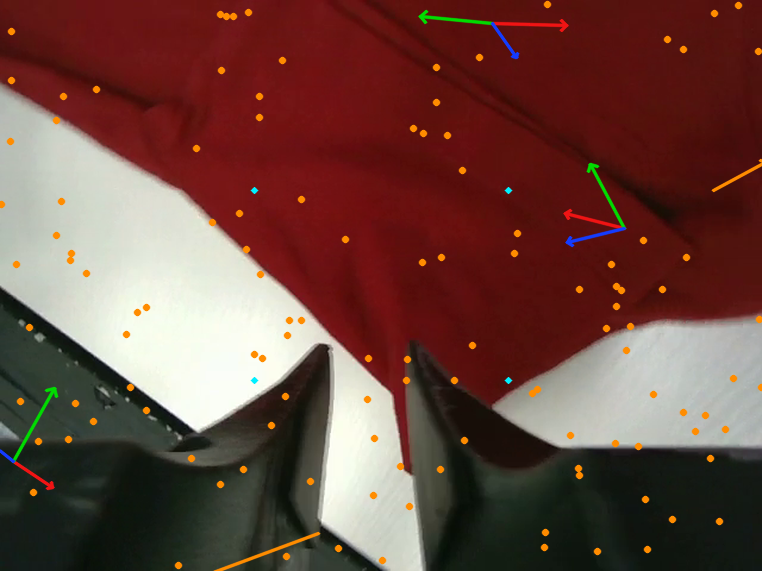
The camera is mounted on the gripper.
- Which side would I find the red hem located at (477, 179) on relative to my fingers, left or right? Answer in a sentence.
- The red hem located at (477, 179) is positioned to the gripper's right.
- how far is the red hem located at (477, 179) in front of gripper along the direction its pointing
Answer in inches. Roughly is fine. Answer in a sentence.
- Ignoring sideways offset, the red hem located at (477, 179) is ahead of the fingertips along the tool axis by 3 in.
